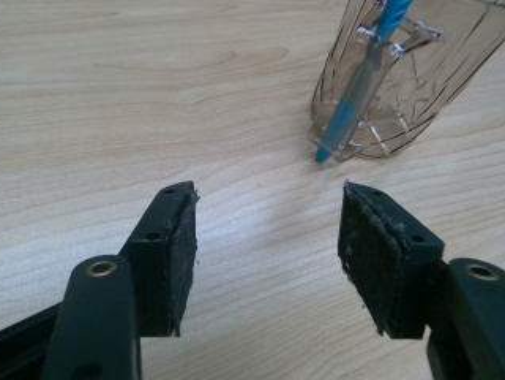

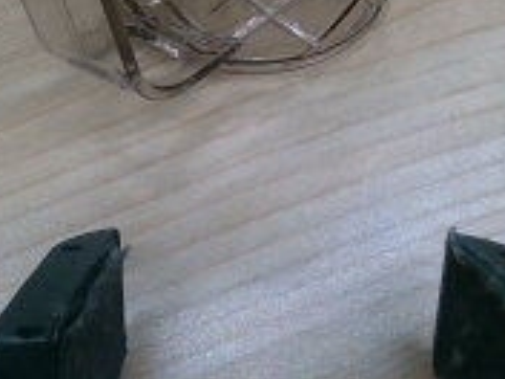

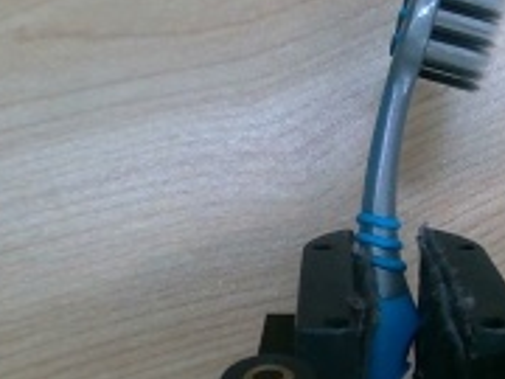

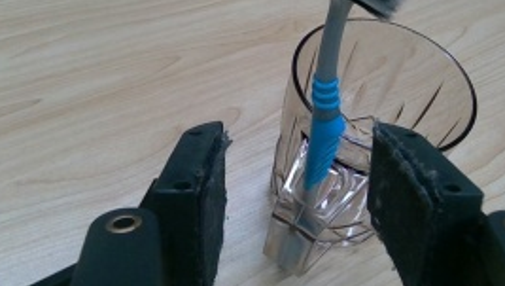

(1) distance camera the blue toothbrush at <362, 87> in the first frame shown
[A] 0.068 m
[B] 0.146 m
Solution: [B] 0.146 m
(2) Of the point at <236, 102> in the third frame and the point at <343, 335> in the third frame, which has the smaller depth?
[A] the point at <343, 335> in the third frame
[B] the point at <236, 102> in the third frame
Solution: [A] the point at <343, 335> in the third frame
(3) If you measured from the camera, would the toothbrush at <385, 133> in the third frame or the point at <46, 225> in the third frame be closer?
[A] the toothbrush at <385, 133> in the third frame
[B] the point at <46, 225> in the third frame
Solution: [A] the toothbrush at <385, 133> in the third frame
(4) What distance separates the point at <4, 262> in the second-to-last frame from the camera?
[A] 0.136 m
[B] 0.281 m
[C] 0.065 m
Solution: [A] 0.136 m
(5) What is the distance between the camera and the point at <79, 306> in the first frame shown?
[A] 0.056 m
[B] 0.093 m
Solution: [A] 0.056 m
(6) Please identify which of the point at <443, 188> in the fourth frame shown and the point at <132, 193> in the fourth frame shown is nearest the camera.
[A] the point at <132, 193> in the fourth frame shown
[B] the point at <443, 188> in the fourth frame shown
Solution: [B] the point at <443, 188> in the fourth frame shown
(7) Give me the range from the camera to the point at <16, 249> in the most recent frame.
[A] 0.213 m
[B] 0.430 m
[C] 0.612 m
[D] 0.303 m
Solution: [A] 0.213 m
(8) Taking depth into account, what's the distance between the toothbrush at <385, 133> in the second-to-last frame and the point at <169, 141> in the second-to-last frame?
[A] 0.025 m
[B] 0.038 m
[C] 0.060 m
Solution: [C] 0.060 m
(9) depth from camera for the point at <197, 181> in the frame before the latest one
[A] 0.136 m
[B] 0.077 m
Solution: [A] 0.136 m
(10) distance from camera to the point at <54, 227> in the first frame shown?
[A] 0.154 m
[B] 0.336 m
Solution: [A] 0.154 m
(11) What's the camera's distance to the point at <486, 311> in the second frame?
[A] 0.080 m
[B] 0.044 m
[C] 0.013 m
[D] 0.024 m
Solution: [A] 0.080 m
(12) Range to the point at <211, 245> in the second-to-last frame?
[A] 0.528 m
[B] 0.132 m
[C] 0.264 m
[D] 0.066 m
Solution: [B] 0.132 m
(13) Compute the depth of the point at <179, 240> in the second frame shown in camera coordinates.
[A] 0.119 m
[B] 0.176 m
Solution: [A] 0.119 m
